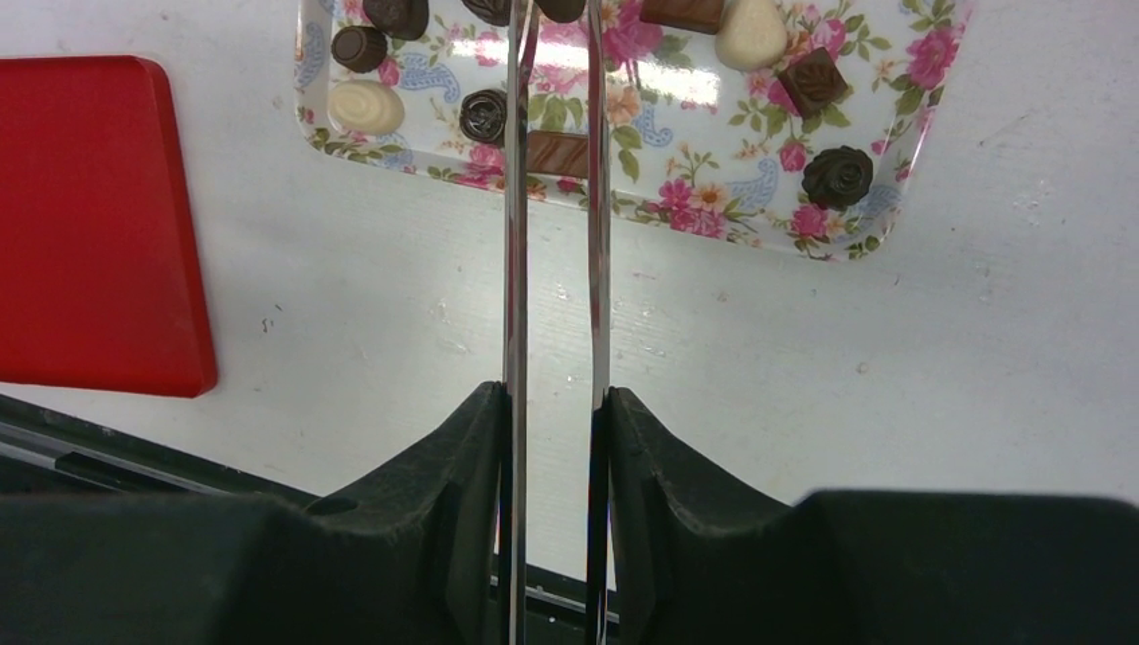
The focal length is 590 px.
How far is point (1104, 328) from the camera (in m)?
0.266
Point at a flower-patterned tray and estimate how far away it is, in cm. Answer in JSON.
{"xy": [717, 144], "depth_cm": 27.5}
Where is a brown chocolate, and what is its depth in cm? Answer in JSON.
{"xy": [813, 81], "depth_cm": 24.5}
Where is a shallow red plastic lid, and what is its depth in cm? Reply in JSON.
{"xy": [105, 321], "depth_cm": 37.5}
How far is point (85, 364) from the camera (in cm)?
38.8
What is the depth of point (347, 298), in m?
0.339
